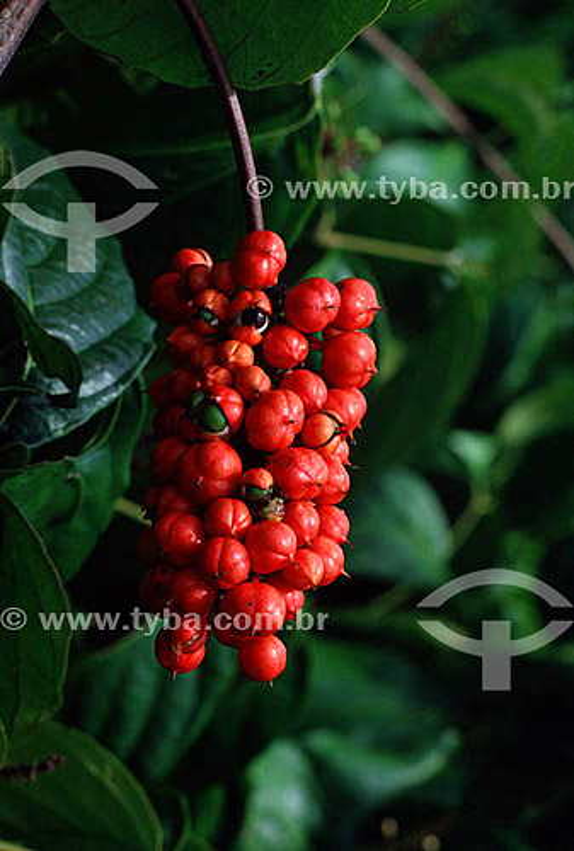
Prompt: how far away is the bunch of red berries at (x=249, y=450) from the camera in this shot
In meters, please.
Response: 0.599 m

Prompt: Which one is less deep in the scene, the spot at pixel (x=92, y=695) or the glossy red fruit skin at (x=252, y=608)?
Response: the glossy red fruit skin at (x=252, y=608)

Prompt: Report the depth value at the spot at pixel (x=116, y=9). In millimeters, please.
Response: 635 mm

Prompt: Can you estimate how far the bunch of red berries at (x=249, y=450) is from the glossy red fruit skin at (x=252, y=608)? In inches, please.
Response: 2.6 in

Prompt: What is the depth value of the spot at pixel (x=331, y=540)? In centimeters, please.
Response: 59.9 cm

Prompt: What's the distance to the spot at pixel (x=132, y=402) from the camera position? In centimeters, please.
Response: 73.0 cm

